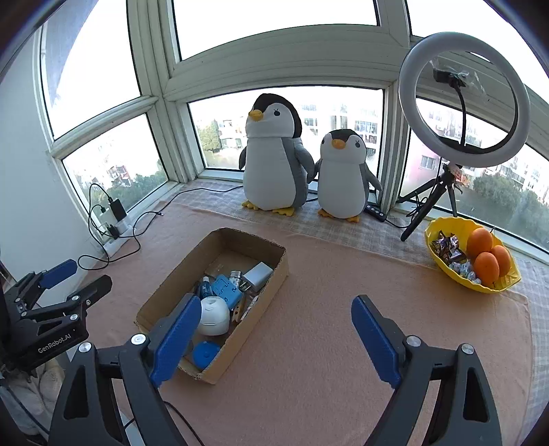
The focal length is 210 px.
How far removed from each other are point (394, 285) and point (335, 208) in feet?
0.75

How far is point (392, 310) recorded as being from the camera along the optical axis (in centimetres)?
31.6

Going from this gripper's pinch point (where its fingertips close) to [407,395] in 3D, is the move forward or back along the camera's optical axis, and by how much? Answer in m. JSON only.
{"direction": "back", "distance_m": 0.087}

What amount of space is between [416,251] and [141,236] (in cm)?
75.0

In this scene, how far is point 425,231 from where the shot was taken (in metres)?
0.35

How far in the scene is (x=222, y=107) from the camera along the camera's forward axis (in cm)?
57.8

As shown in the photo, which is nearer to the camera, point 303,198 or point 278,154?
point 278,154

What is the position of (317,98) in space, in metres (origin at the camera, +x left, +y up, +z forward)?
(-0.106, 0.350, 0.440)

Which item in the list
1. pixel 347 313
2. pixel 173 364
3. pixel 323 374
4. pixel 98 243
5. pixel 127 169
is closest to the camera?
pixel 173 364

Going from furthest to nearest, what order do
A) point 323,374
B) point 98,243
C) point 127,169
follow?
point 127,169
point 98,243
point 323,374

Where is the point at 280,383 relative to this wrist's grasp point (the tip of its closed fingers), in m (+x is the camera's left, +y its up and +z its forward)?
(-0.005, -0.174, 0.129)

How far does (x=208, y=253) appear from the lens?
42.7 cm

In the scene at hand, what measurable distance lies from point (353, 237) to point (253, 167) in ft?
0.97

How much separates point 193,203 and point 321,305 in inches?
20.26

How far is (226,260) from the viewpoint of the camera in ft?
1.45

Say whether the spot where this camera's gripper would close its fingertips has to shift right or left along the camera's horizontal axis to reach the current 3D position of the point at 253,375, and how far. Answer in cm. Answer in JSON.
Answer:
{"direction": "left", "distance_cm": 3.4}

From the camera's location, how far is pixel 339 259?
0.42 meters

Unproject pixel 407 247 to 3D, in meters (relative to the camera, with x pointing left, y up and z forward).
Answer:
(-0.298, -0.019, 0.416)

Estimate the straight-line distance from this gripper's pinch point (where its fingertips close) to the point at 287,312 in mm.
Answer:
237

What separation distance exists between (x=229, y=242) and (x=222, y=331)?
0.21m

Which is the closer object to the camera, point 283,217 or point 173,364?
point 173,364

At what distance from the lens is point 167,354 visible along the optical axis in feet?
0.22

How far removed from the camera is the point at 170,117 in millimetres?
603

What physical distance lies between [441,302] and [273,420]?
357mm

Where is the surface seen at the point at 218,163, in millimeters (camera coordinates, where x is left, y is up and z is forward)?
(220, 288, 759)

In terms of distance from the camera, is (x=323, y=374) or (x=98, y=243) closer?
(x=323, y=374)

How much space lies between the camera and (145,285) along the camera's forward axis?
0.42 m
